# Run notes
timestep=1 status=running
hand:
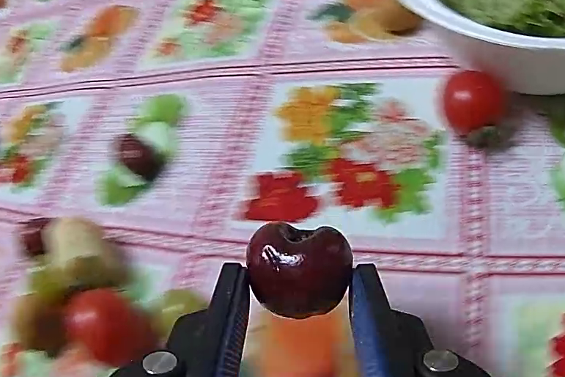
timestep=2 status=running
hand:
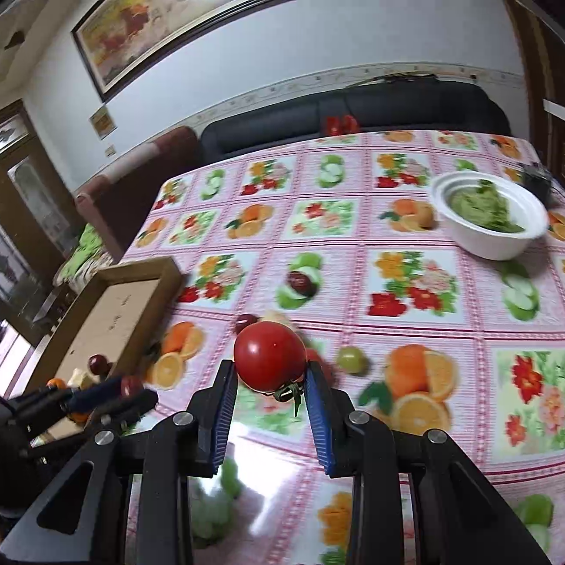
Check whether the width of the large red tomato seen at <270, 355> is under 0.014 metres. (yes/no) No
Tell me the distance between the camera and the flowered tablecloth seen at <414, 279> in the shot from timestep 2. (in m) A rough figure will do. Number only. 0.24
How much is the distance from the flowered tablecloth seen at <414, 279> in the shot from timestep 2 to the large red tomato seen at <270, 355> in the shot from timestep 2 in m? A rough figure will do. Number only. 0.21
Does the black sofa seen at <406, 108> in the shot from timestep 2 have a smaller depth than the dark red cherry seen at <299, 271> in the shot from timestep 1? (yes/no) No
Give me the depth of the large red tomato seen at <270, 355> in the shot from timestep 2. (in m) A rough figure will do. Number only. 0.11
